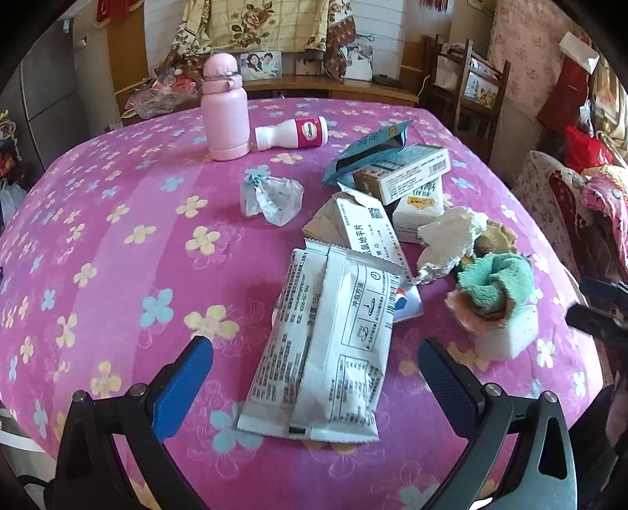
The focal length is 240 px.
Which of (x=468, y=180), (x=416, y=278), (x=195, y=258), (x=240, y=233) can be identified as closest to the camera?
(x=416, y=278)

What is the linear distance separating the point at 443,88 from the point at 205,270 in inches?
65.31

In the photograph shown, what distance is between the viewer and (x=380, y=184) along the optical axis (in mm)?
205

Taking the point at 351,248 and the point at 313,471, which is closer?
the point at 313,471

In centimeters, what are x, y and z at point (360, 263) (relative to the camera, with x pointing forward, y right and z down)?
(16.4, 3.2, -0.5)

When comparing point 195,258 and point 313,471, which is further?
point 195,258

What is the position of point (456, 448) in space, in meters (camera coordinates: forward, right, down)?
(0.114, 0.103, 0.129)

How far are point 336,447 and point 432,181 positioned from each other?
26.2cm

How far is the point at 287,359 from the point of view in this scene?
132 mm

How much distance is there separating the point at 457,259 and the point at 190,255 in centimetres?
23.4

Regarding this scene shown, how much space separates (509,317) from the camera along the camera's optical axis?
0.115 m

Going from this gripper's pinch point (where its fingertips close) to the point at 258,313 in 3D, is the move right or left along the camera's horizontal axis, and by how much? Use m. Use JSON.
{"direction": "left", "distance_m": 0.042}

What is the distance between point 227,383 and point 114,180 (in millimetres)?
425

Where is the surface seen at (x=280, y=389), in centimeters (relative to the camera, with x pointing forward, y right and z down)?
(12.6, -1.9, 6.9)

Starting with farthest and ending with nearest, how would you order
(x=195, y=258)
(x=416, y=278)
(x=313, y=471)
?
1. (x=195, y=258)
2. (x=416, y=278)
3. (x=313, y=471)

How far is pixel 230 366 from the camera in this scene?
0.152m

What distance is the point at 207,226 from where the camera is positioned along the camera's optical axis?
0.234m

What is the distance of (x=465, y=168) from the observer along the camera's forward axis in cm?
37.1

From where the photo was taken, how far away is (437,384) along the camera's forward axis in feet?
0.275

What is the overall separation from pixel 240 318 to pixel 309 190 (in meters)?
0.175

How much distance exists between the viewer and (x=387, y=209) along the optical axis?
227mm

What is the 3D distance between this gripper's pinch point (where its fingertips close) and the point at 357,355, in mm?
35

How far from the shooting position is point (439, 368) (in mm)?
83

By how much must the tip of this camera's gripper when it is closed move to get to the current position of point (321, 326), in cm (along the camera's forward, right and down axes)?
(0.7, 0.5, -0.2)

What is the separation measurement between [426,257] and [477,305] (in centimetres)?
6.2

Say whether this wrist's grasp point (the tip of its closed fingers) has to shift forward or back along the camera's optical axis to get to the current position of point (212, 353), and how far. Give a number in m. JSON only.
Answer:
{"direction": "back", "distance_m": 0.021}

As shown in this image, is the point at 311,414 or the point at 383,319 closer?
the point at 311,414
